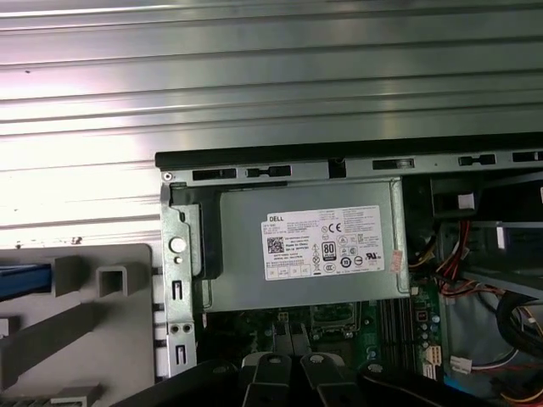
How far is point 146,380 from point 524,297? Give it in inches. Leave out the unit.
15.2
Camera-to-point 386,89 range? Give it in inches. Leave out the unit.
15.2
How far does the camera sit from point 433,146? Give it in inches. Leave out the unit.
8.3
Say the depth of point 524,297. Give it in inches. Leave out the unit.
12.1
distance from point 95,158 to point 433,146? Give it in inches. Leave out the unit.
13.4
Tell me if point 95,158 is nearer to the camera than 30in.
yes
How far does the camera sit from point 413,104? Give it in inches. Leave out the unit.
15.2
